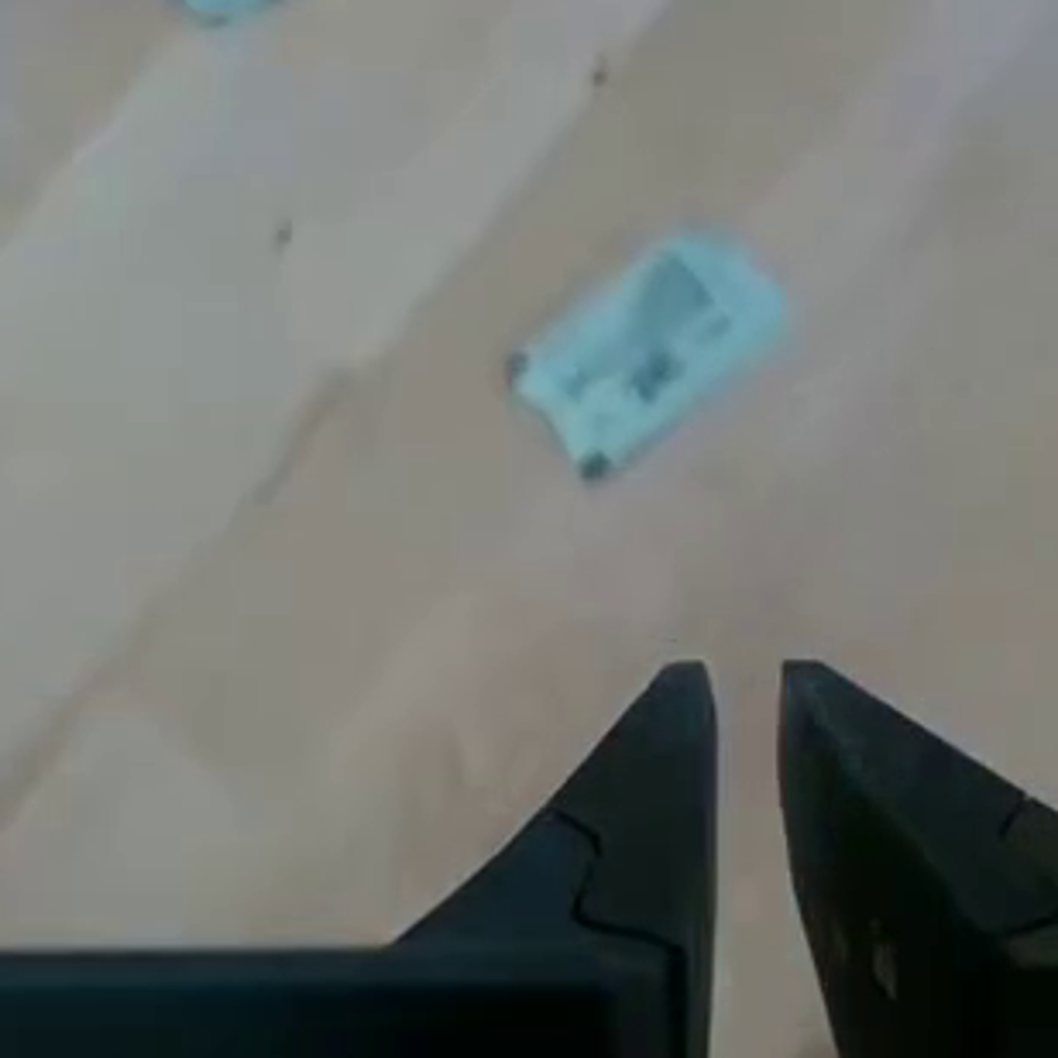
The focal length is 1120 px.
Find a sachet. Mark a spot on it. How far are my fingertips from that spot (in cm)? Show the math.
Where the fingertips would meet: pixel (734, 698), depth ≈ 11.0 cm
Sachet: pixel (650, 348), depth ≈ 25.3 cm
Ahead = object depth - fingertip depth = 25.3 - 11.0 = 14.3 cm
Right of the fingertips ≈ -0.6 cm
Down from the fingertips ≈ -5.4 cm
Distance = √(ahead² + right² + down²) = √(14.3² + (-0.6)² + (-5.4)²) = 15.3 cm
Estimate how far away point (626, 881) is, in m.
0.064
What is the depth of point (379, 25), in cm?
26.5
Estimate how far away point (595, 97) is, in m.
0.261
